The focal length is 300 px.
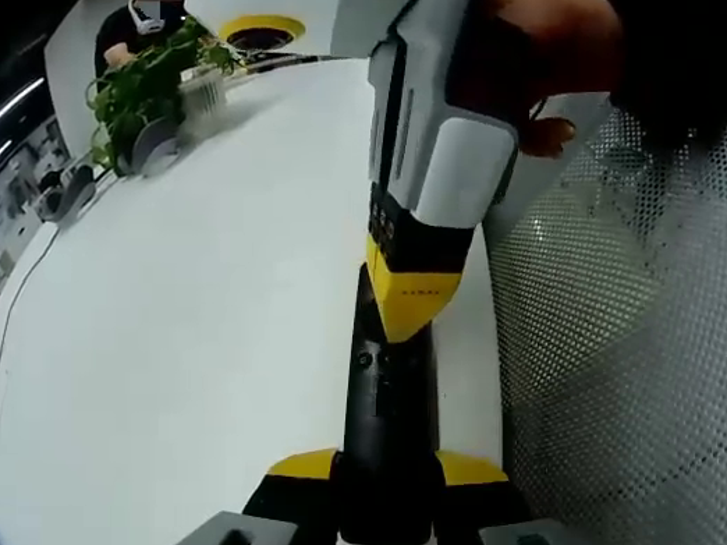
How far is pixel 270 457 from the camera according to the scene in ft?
0.377

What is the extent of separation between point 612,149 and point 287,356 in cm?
21.6

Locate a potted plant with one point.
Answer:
(152, 80)

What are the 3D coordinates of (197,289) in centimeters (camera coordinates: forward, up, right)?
(19.3, -0.9, -12.3)

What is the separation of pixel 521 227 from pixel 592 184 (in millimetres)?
65

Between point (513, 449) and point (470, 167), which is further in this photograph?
point (513, 449)

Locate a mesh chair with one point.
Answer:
(655, 338)

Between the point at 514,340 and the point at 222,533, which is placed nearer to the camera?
the point at 222,533

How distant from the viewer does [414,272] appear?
0.299ft

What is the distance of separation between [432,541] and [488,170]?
13.9 cm

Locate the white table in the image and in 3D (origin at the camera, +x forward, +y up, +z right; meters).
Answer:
(192, 311), at (0.179, -0.023, -0.119)

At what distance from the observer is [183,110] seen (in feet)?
1.309

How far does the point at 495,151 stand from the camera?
6.2 cm

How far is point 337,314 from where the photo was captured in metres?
0.168

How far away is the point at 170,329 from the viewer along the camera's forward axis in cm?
17.1

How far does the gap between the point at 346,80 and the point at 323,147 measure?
0.483m

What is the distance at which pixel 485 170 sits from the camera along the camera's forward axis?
0.065m

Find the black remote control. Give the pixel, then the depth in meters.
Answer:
(383, 414), 0.108 meters

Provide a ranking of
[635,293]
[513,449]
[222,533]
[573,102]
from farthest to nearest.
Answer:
[573,102]
[513,449]
[635,293]
[222,533]

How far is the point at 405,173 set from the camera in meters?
0.073

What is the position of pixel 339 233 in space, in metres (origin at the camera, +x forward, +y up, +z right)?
(0.217, 0.029, -0.018)
